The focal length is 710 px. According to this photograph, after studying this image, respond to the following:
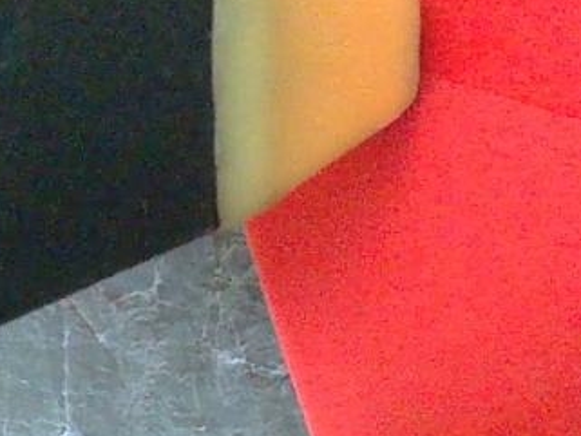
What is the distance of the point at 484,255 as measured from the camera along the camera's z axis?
8.0cm

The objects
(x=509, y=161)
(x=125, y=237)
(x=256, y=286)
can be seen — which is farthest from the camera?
(x=256, y=286)

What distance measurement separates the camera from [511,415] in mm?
77

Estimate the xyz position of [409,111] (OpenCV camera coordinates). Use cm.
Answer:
(1.4, -1.3, 8.6)

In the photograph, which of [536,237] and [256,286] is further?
[256,286]

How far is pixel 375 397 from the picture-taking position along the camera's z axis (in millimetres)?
88

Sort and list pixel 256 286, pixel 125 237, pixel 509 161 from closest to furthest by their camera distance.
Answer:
pixel 125 237 → pixel 509 161 → pixel 256 286

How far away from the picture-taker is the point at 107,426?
0.118 m

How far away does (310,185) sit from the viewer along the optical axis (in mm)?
94

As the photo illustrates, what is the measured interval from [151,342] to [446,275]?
0.052 meters

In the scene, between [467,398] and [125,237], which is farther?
[467,398]

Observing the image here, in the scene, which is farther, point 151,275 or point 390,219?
point 151,275

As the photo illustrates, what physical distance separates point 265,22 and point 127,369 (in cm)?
7.3

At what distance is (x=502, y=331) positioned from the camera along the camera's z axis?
78mm

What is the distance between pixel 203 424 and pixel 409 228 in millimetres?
46

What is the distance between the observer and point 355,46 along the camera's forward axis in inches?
2.81

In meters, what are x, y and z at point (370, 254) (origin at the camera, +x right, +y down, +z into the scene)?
(0.010, 0.005, 0.088)

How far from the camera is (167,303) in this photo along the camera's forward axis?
11.2 centimetres

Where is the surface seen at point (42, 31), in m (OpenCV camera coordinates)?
(-0.017, -0.013, 0.053)

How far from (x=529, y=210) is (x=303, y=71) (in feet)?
0.101

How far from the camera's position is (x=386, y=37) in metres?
0.076
